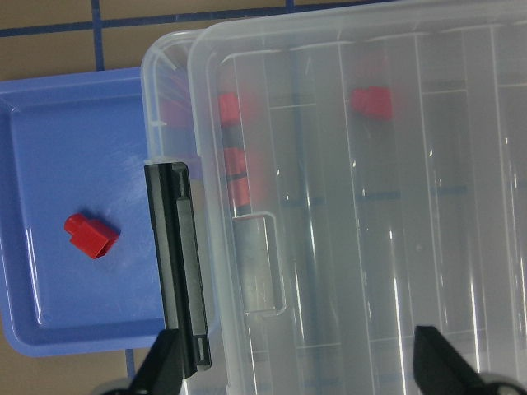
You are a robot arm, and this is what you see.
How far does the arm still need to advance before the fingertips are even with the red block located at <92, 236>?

Estimated 11.4 in.

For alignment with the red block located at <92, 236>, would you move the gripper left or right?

Left, I think.

